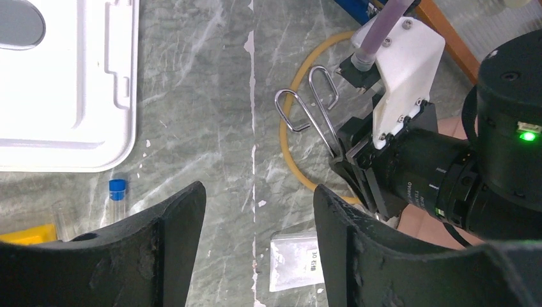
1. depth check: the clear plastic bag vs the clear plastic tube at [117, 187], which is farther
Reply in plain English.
Of the clear plastic bag and the clear plastic tube at [117, 187], the camera is farther from the clear plastic bag.
